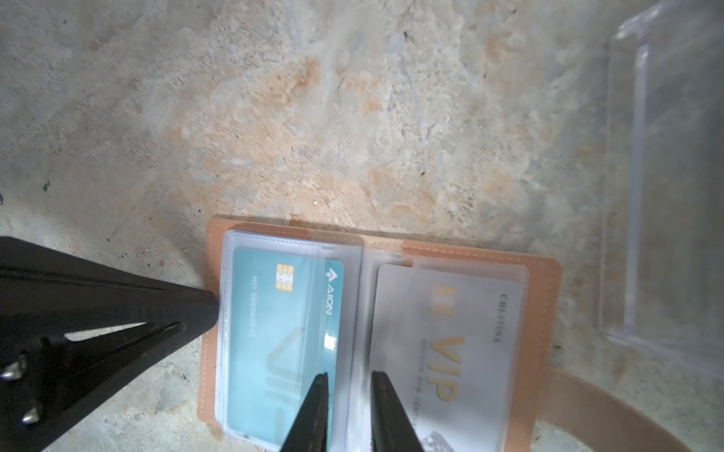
Q: Looking at the gripper, is the pale card @ 450,333 off to its left or its right?
A: right
Q: How far ahead of the fingertips, along the approach axis, is the pale card @ 450,333? Report lengths in centimeters.
A: 2.2 cm
